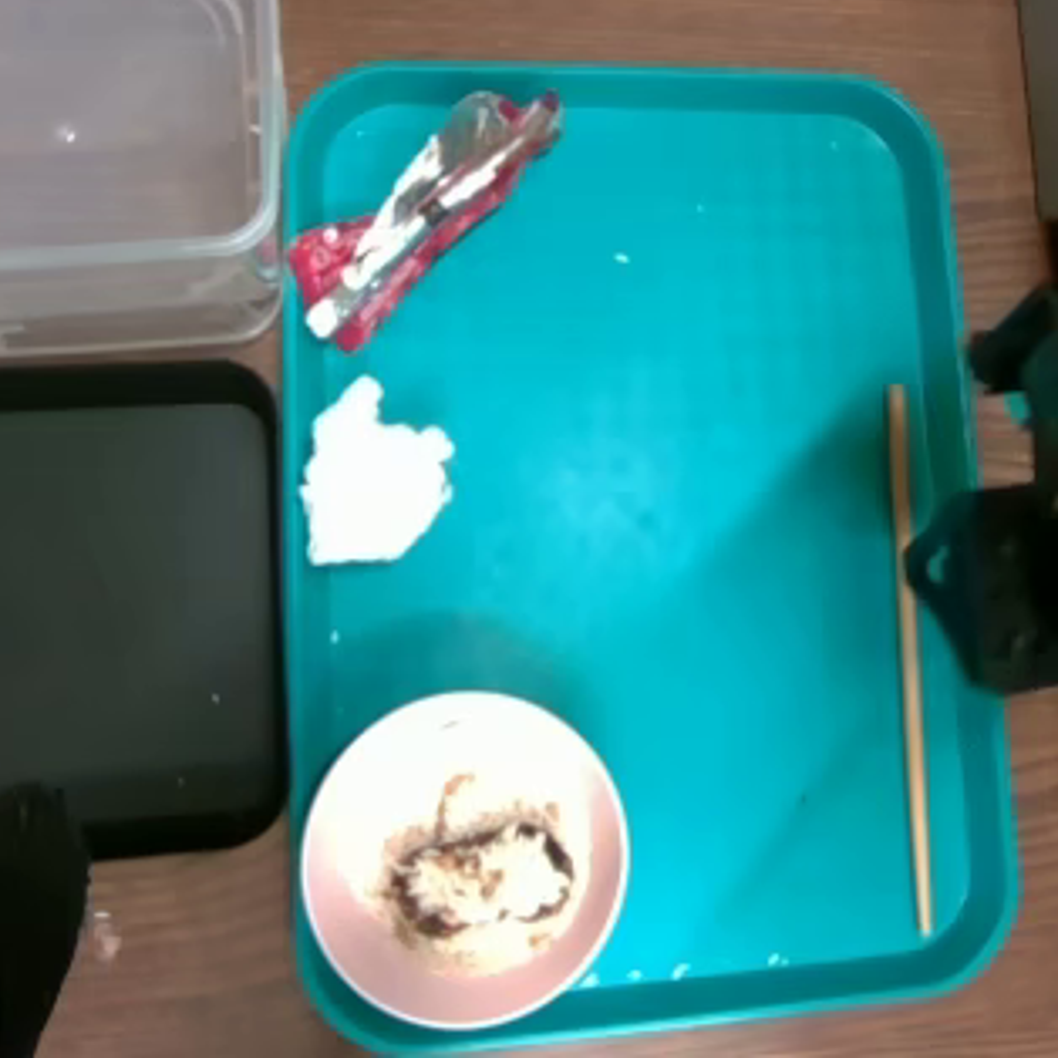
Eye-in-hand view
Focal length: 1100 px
**Question:** which way does the teal tray at x=655, y=338 move in the image to get to the pale pink round plate at x=466, y=732, up or down?
[a] up
[b] down
**Answer:** b

**Question:** If the fingers spread to 90 mm, is the pale pink round plate at x=466, y=732 narrow enough for them?
[a] Yes
[b] No
**Answer:** b

**Question:** To get to the pale pink round plate at x=466, y=732, must the teal tray at x=655, y=338 move right or left in the picture?
[a] left
[b] right
**Answer:** a

